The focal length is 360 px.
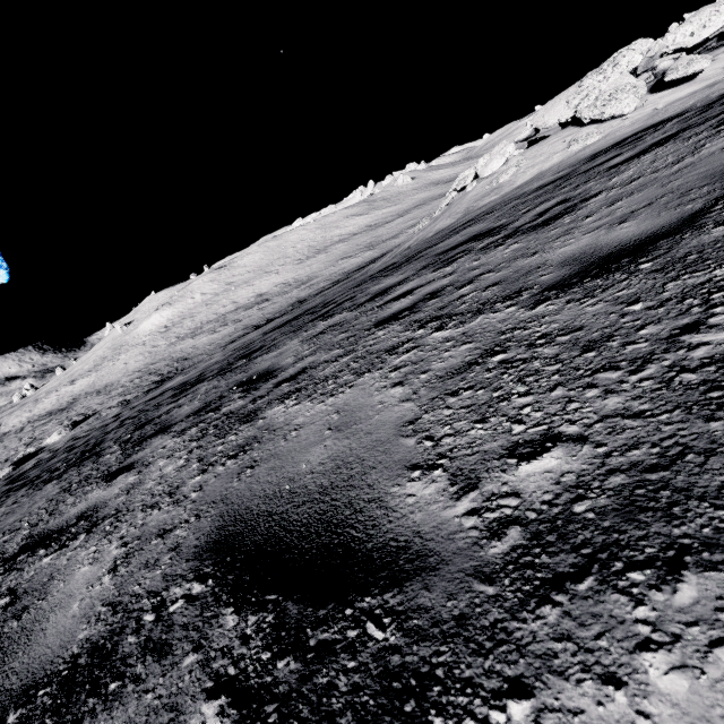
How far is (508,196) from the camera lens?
8.66 meters

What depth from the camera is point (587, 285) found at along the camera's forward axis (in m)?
2.11

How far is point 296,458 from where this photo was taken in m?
2.07

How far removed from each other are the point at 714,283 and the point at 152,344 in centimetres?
6674

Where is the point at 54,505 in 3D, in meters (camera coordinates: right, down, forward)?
(-3.76, 1.75, 4.43)

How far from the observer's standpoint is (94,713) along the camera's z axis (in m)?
1.15

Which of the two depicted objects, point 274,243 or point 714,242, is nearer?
point 714,242

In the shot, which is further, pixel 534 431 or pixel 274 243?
pixel 274 243

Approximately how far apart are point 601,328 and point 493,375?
1.64ft

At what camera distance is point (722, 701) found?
0.52 metres

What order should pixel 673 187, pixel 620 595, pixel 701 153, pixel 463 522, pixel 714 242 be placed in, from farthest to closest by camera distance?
1. pixel 701 153
2. pixel 673 187
3. pixel 714 242
4. pixel 463 522
5. pixel 620 595

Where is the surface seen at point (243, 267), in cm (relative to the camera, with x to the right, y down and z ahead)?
(-2423, -1936, 7419)

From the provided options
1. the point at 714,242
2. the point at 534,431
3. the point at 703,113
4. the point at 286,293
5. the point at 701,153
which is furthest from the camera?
the point at 286,293

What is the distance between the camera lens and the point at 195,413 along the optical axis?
5.19 metres

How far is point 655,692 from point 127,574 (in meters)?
2.20

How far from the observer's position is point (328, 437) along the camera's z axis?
211 centimetres

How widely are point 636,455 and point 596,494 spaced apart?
167 millimetres

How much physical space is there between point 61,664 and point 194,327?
5846cm

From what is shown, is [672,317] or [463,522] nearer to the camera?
[463,522]

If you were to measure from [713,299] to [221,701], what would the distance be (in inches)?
83.3

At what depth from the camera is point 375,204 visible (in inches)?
3132

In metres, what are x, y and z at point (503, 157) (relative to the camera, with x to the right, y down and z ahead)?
(4.49, -6.46, 11.45)

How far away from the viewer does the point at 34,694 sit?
138 cm
